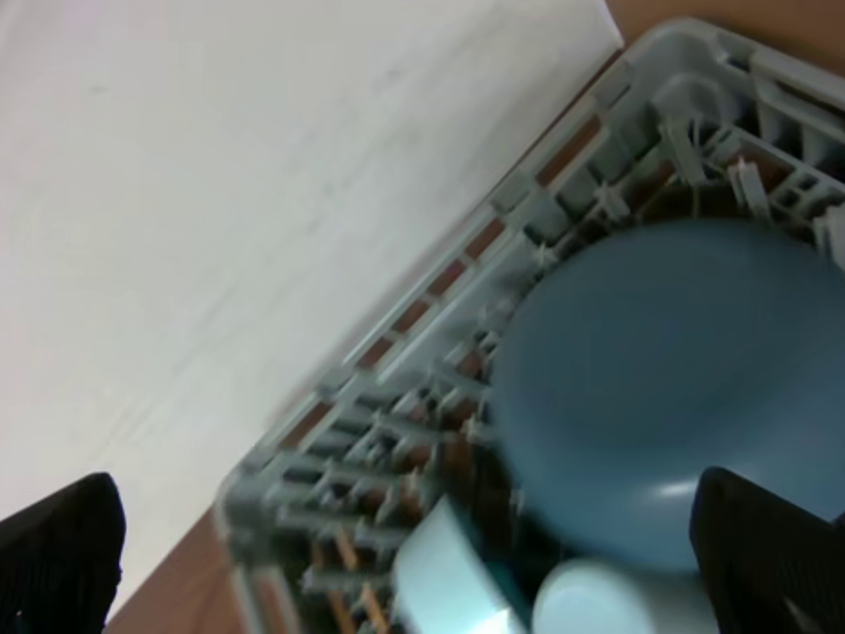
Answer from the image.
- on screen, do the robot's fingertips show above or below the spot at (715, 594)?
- above
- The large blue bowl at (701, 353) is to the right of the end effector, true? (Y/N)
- Y
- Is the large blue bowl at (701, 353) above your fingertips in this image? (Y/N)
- Y
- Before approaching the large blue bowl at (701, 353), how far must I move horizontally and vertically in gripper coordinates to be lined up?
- 14 cm to the right, 6 cm down
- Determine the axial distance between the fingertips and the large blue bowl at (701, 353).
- 16 cm
